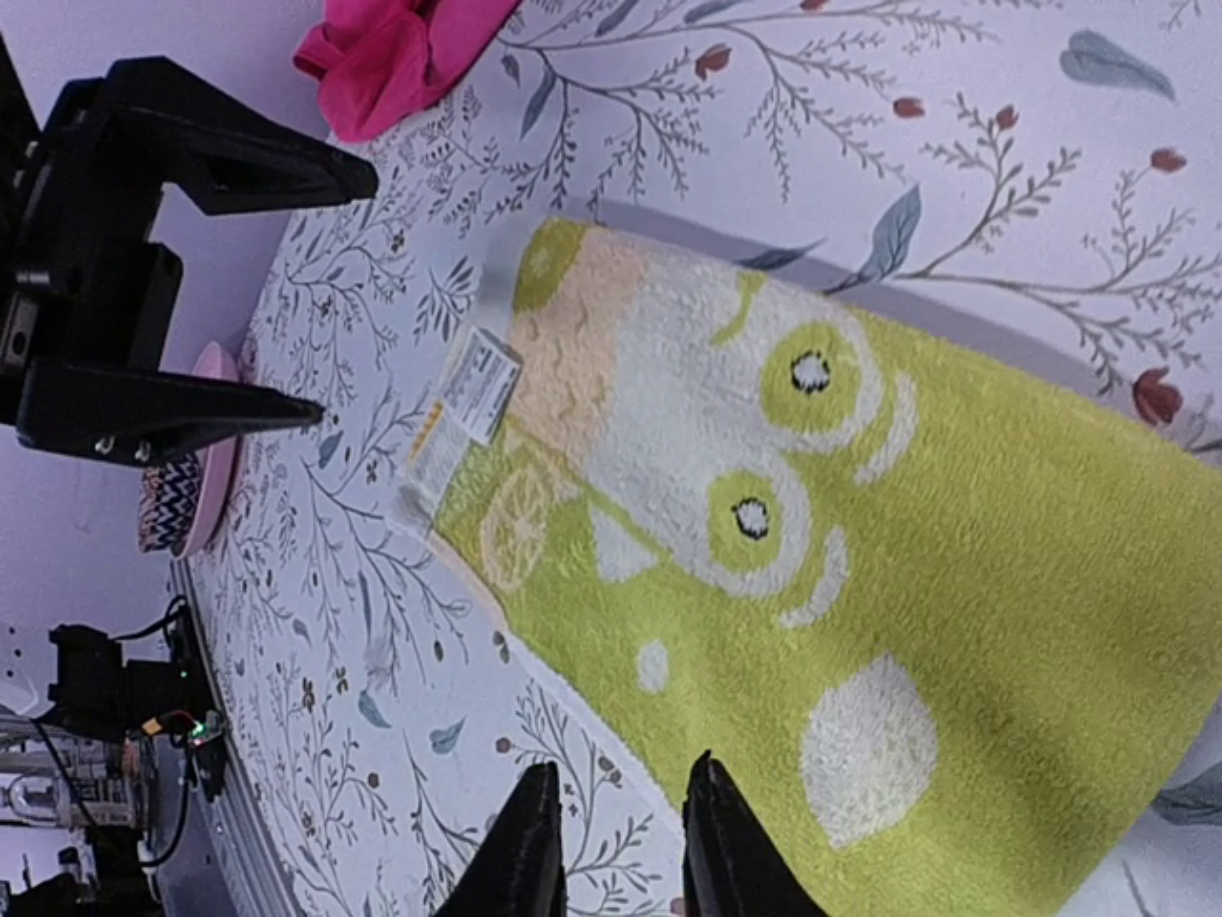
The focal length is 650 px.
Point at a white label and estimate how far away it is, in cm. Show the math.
Pixel: (478, 386)
Endpoints: (460, 425), (499, 342)
Size in the image = √((499 - 460)² + (425 - 342)²) = 92 px
Real size ≈ 3.3 cm
Depth = focal length · real size / size in the image = 650 · 3.3 / 92 = 23.3 cm
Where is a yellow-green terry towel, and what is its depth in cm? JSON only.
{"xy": [812, 543], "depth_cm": 13.0}
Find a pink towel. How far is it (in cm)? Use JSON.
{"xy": [384, 58], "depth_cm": 39.0}
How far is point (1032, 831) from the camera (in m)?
0.087
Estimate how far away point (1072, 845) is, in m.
0.081
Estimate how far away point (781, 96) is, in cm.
17.3
